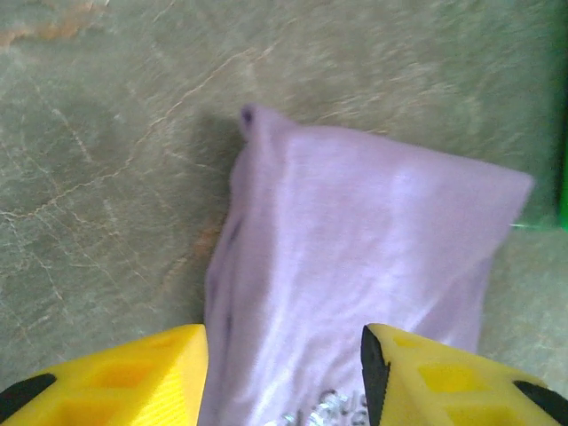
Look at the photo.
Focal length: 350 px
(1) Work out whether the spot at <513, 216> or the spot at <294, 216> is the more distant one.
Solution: the spot at <513, 216>
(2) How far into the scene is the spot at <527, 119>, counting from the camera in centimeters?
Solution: approximately 28.4 cm
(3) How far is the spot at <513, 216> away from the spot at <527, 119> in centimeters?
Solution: approximately 10.7 cm
